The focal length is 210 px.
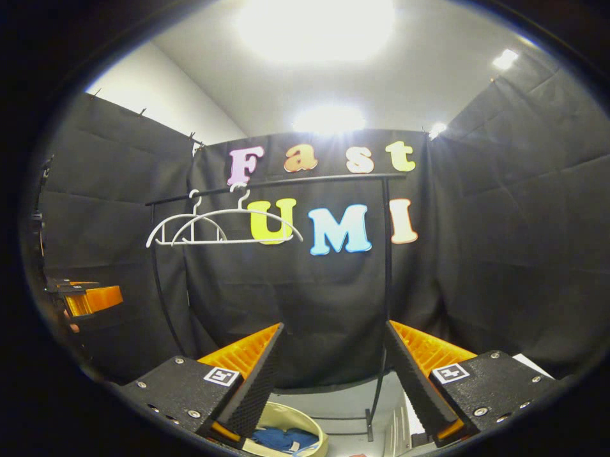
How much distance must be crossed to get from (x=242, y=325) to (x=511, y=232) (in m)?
1.424

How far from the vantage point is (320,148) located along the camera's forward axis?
1.294 metres

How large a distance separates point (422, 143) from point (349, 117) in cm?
180.7

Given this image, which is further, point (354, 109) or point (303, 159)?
point (354, 109)

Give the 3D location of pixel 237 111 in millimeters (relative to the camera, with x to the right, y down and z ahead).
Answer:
(-1022, -1863, 2359)

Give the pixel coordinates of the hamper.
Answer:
(301,426)

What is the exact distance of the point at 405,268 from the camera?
1034mm

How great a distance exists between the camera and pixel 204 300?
43.71 inches

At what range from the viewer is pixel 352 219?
3.761 ft

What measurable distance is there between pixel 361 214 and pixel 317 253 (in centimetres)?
36.1

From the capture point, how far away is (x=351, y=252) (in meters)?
1.084

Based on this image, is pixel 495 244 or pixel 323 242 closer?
pixel 495 244

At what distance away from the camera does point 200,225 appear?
125.6cm

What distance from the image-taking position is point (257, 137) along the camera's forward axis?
1.377 meters

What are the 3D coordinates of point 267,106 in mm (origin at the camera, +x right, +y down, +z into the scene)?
(-576, -1877, 2310)

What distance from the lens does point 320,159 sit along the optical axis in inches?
50.32

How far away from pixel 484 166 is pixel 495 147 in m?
0.129

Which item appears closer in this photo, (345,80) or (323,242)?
(323,242)
